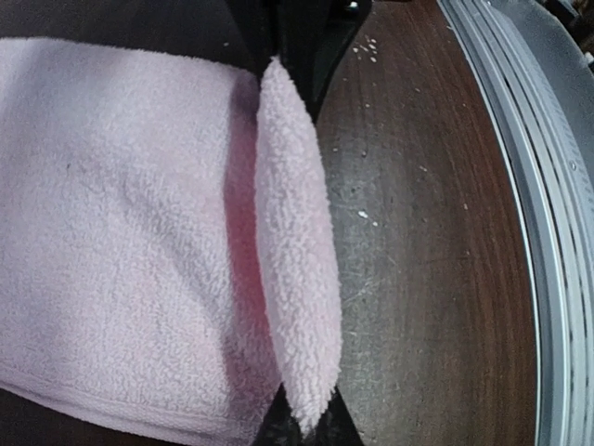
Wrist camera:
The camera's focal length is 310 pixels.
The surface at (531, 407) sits 138 millimeters from the camera.
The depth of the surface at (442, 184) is 164 millimeters.
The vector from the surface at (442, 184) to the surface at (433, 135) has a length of 35 millimeters.
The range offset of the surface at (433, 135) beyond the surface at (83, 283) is 88 millimeters.
